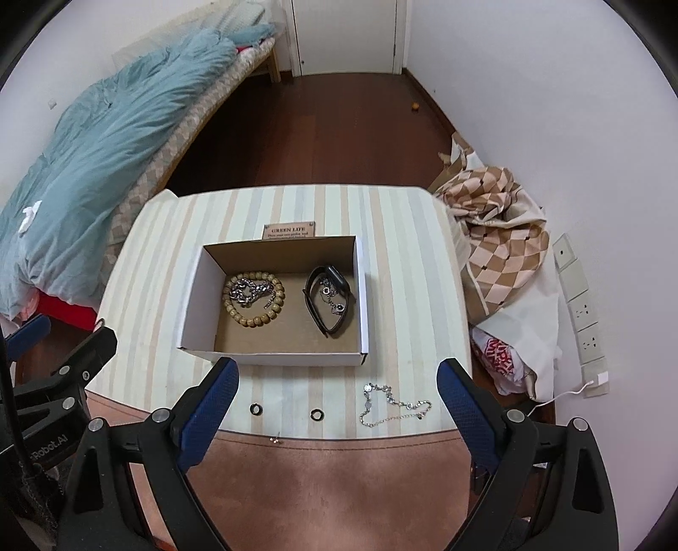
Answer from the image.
Work out how far the white cardboard box at pixel [271, 358] is from the camera's viewpoint. Give it in millimetres. No need to be exact. Approx. 234 millimeters.
Which lies at the greater depth: the striped table at pixel [407, 263] or the tiny earring at pixel [276, 440]? The striped table.
What depth would a depth sensor at the camera report for the surface at [116, 242]? Give it in millimetres. No need to be exact. Approx. 416 millimeters.
What margin of depth does the surface at [283, 112] have over the surface at [481, 220]? Give it in millimetres. No need to be exact. Approx. 710 millimeters.
Tell me the distance between the camera and the small brown plaque at pixel [289, 230]. Give it in millimetres. No need to be exact. Approx. 360 millimeters.
Range to the surface at [513, 191]? Give it in millimetres. No need to be exact. Approx. 671 millimeters.
Taking the surface at [256, 148] as the reference, how far behind it is the surface at [290, 65] in depth? Give it in millimetres. No need to be exact. Approx. 425 millimeters.
Let me know the depth of the surface at [173, 204]. Give it in millimetres. No need to be exact. Approx. 401 millimeters.
